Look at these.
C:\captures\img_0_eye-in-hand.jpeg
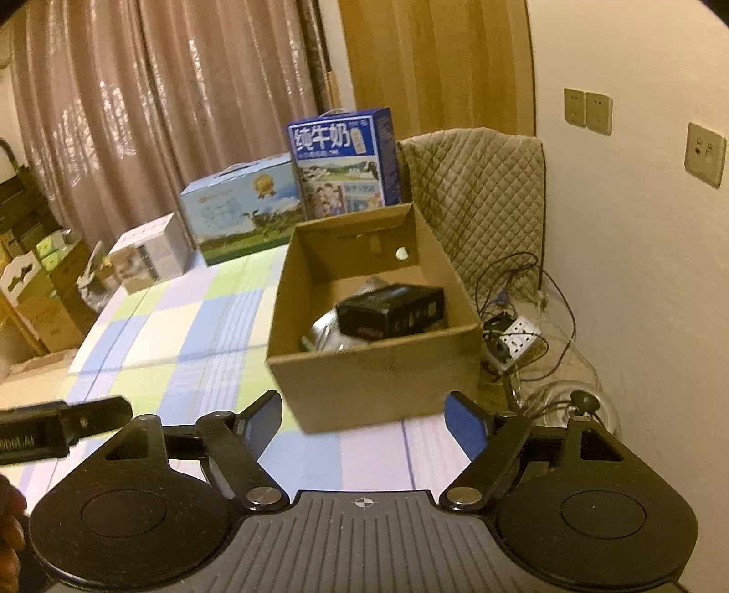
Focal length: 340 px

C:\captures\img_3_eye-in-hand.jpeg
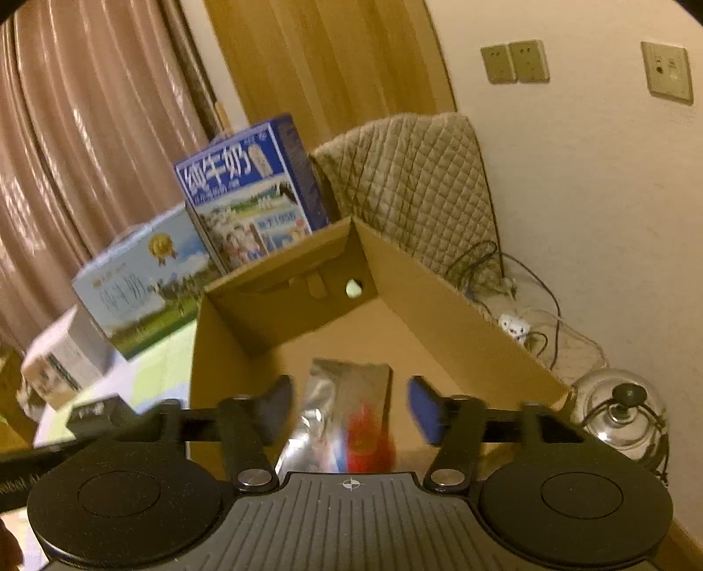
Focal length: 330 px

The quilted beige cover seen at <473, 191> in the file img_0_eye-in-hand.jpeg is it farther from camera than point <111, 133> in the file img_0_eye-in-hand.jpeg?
No.
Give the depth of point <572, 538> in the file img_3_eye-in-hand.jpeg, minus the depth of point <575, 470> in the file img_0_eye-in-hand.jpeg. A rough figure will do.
-24mm.
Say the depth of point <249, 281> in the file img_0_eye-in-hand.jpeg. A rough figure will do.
718mm.
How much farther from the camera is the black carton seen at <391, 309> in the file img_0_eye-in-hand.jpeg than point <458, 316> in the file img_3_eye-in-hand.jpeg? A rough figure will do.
140mm.
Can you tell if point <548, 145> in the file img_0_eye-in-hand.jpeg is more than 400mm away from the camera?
Yes.
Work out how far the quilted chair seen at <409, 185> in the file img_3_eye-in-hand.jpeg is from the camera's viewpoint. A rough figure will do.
702mm.
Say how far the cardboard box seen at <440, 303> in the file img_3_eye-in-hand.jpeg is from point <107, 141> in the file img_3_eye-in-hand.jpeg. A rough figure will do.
1574mm.
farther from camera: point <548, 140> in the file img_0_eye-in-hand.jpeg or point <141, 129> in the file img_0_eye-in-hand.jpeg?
Point <141, 129> in the file img_0_eye-in-hand.jpeg.
